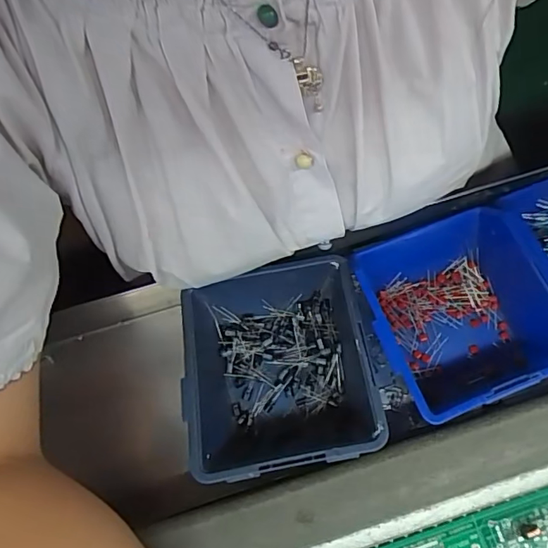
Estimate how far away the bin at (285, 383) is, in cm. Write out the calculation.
Opposite edges: (255, 271), (293, 467)
Actual size: about 13.8 cm
Apparent size = sqrt((293 - 255)^2 + (467 - 271)^2) = 200 px
Focal length: about 490 px
Depth = focal length * actual size / apparent size = 490 * 13.8 / 200 = 33.8 cm
